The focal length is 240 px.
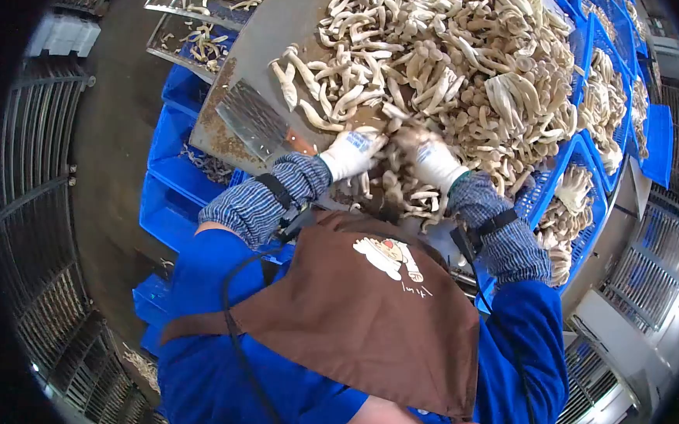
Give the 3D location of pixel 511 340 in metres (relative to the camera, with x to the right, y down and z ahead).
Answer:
(0.221, 0.173, 0.216)

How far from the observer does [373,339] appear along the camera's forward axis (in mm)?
191

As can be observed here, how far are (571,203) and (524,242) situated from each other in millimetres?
403

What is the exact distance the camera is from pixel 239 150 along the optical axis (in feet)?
1.69

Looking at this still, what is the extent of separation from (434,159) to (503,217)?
0.17m

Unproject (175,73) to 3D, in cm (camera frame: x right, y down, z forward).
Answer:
(-80.3, -64.8, 79.1)

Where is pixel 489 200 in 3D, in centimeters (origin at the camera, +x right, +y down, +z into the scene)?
(25.5, -1.8, 34.7)

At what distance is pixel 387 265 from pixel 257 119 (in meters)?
0.41

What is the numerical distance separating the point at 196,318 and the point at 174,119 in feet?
4.08

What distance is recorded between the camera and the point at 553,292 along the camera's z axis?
22.5cm

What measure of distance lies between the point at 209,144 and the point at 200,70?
424 mm

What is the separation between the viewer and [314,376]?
153 mm

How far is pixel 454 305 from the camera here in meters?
0.24

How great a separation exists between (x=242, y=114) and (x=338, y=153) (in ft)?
0.82

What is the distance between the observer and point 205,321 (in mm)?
179

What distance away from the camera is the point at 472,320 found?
218 millimetres

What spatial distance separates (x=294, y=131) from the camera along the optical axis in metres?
0.49

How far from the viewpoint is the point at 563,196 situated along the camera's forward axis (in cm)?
45.8
